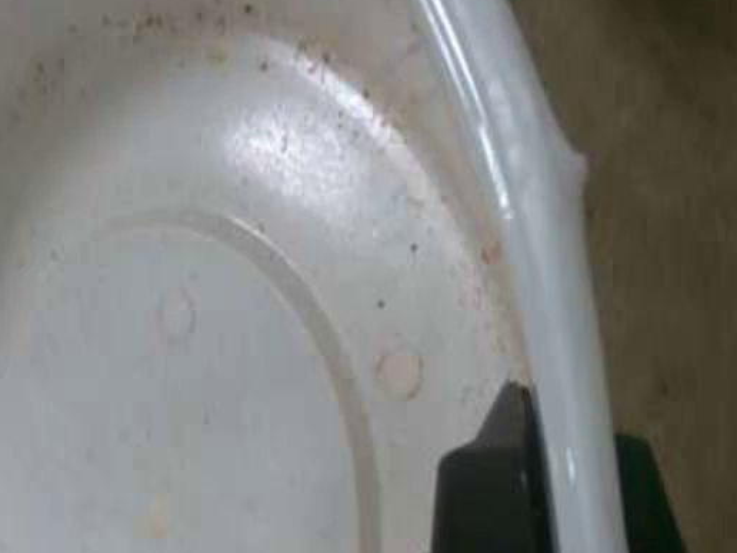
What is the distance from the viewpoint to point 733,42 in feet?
2.05

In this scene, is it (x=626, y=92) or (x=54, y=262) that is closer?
(x=54, y=262)

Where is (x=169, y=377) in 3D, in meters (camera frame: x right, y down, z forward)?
(-0.053, 0.021, 0.198)

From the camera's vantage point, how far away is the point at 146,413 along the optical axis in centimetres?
20.0

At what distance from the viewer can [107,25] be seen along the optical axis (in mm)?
199

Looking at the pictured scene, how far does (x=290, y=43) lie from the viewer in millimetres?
185

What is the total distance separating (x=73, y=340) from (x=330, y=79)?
0.09m

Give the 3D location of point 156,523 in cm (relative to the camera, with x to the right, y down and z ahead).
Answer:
(-5.6, 5.1, 19.5)

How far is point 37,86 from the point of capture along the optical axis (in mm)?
207

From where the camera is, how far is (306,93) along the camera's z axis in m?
0.18

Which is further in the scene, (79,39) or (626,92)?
(626,92)

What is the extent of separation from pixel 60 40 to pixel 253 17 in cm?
5.4

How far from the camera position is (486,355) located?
6.56 inches

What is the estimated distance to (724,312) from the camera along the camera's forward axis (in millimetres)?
628

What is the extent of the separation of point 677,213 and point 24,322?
59.6 cm

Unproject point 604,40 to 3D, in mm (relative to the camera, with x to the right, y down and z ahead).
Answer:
(240, -178, 692)

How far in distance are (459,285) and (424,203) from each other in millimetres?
18

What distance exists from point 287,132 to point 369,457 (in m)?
0.07

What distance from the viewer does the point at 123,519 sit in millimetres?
199

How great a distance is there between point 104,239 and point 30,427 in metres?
0.05

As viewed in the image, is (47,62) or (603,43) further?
(603,43)
